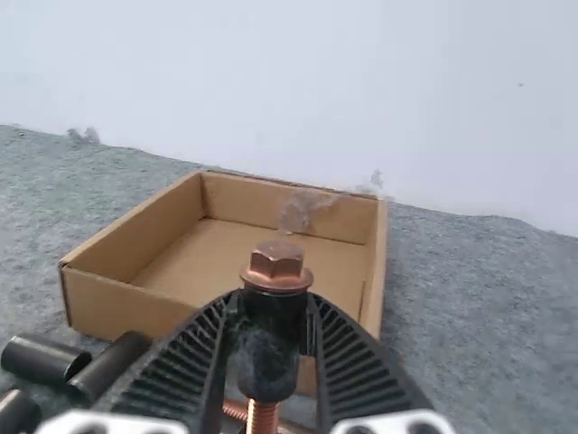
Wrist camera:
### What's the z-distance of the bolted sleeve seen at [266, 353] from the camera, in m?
I'd say 0.115 m.

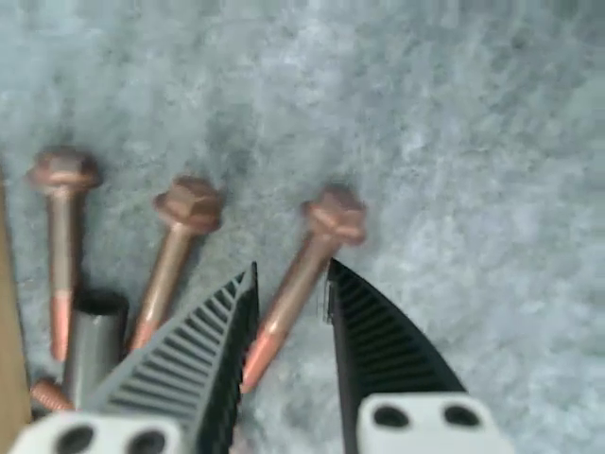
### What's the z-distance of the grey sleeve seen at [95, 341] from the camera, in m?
I'd say 0.142 m.

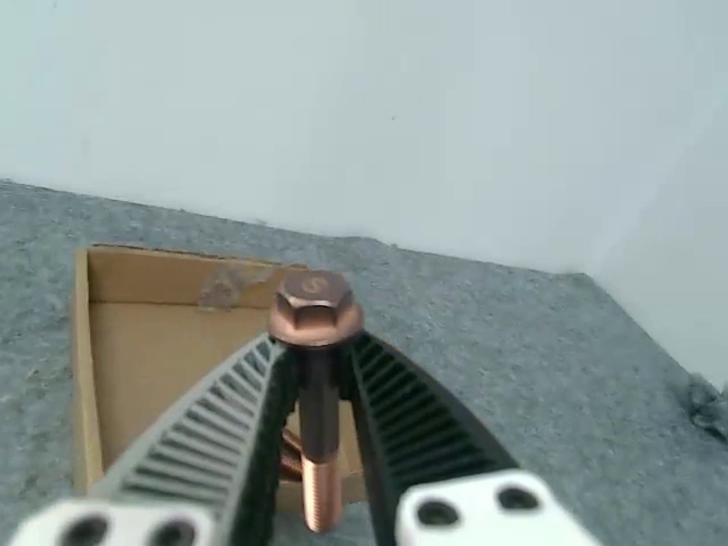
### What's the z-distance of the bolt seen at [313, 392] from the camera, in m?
I'd say 0.121 m.

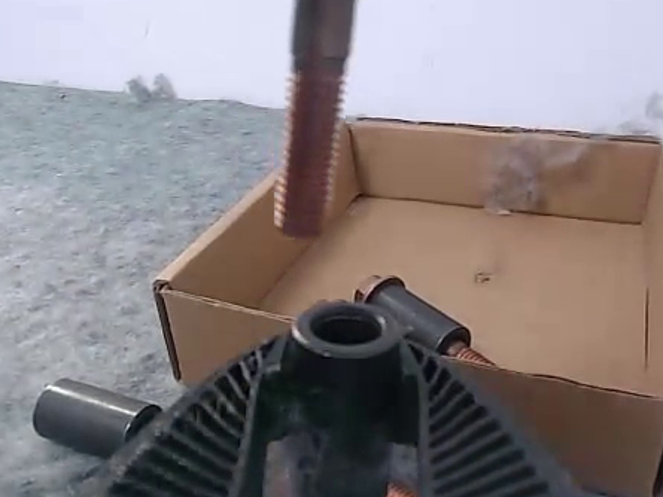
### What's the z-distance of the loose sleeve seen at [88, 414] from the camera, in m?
I'd say 0.215 m.

